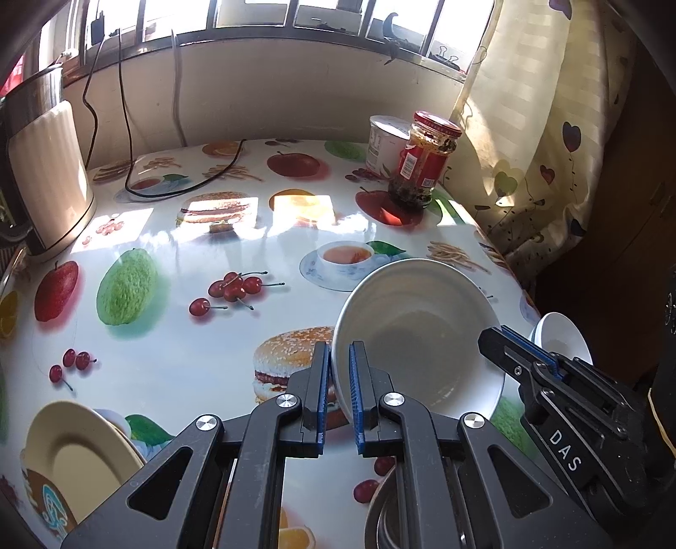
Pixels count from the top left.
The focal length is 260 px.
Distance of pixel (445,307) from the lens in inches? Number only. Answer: 6.2
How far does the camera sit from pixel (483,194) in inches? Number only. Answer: 17.3
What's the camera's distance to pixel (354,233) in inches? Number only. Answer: 11.5
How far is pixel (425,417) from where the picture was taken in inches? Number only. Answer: 2.7
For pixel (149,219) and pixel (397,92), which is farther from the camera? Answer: pixel (397,92)
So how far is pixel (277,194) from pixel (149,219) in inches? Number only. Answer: 6.6
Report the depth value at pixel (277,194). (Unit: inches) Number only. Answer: 12.3
